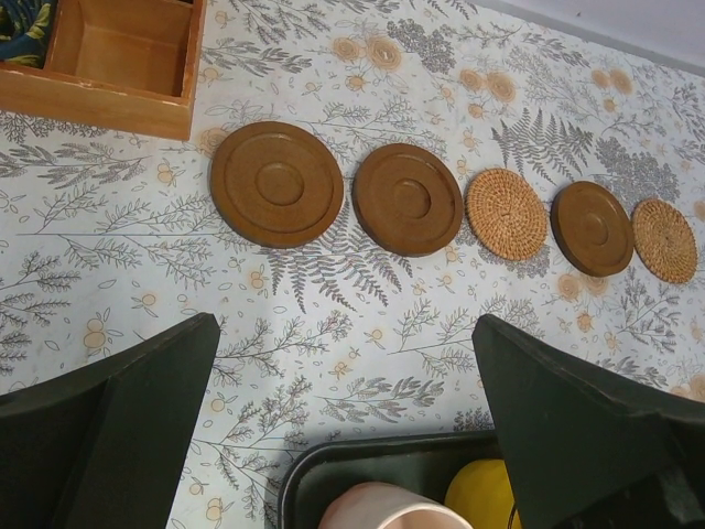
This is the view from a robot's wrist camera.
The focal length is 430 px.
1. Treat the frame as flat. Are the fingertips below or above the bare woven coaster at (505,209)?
below
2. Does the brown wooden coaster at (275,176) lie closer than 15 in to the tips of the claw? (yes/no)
yes
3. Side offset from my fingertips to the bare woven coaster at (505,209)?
right: 6.2 in
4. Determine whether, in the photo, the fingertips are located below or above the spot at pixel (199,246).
below
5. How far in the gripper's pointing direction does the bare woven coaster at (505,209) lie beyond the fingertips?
around 9.5 in
